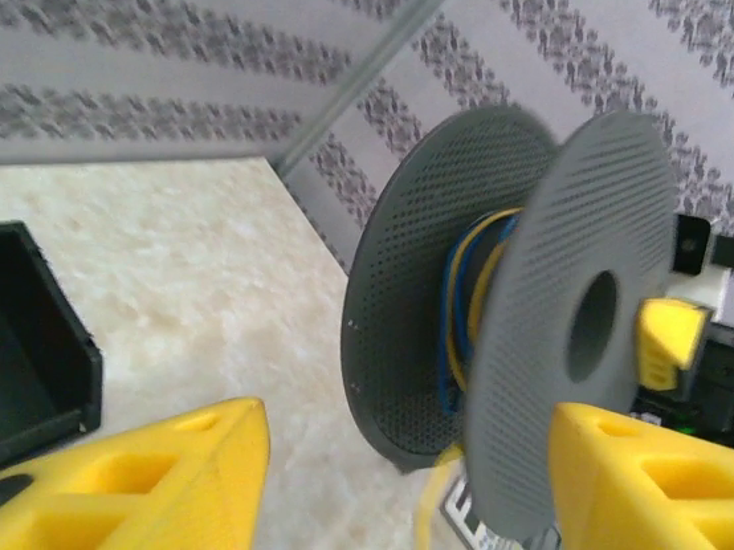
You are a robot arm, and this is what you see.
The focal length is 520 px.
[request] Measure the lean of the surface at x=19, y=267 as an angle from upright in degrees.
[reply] 2
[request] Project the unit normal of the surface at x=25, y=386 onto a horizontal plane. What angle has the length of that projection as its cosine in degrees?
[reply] 88
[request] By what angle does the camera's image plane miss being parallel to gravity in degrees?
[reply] 32
